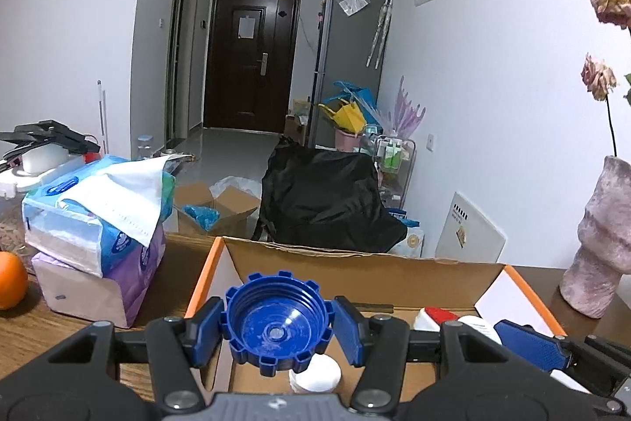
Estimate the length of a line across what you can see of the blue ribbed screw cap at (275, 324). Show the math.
Real span ~ 4.5 cm
Edge pixels: (223, 324), (331, 324)
Apparent span = 331 - 223 = 108 px
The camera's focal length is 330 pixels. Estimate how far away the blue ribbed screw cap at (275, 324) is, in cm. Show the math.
Depth = focal length * real span / apparent span = 330 * 4.5 / 108 = 13.8 cm
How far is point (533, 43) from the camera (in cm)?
71.7
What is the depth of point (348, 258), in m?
0.310
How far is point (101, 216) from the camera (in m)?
0.234
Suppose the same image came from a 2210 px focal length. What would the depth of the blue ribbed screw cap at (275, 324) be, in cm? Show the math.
Depth = focal length * real span / apparent span = 2210 * 4.5 / 108 = 92.1 cm
